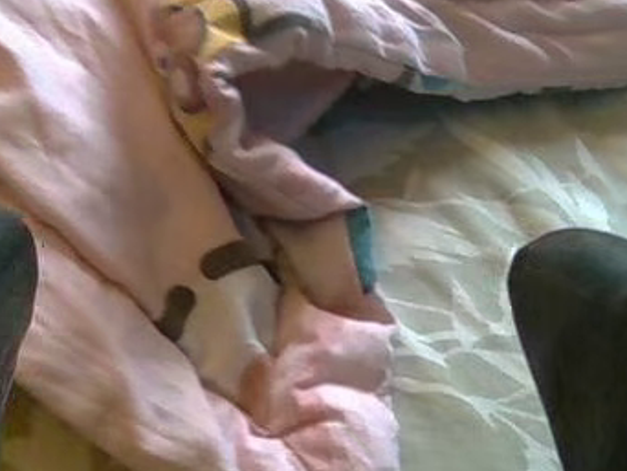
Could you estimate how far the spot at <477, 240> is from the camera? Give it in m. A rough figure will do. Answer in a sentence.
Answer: I'd say 0.33 metres.
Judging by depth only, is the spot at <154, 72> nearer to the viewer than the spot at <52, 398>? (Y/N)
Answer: N
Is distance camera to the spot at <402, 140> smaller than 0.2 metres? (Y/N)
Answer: N
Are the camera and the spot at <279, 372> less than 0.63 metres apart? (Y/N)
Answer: Y
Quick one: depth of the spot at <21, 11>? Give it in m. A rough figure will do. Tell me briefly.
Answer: Roughly 0.26 metres from the viewpoint.
